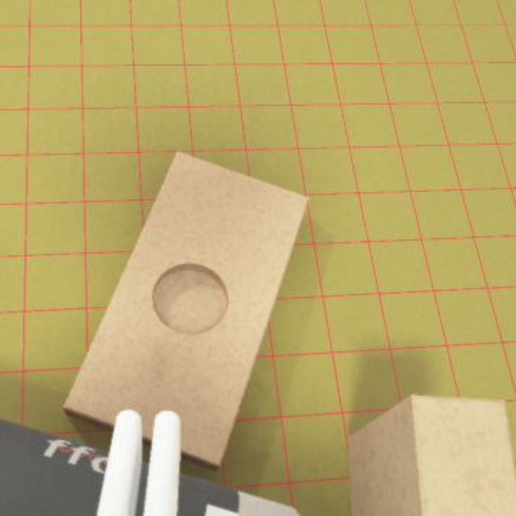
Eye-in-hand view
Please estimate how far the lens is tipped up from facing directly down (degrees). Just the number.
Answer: 26
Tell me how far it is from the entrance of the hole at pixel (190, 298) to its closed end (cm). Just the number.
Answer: 0.5
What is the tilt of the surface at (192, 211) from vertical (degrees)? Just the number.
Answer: 90
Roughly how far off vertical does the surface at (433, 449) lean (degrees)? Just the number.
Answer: 90
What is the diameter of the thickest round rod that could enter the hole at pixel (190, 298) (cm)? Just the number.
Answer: 2.2
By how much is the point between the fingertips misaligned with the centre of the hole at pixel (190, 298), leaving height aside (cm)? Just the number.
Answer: 5.0
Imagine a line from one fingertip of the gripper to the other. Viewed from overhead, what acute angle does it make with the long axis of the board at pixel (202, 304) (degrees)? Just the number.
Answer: 71
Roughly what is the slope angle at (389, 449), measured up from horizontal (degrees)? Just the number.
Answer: 90
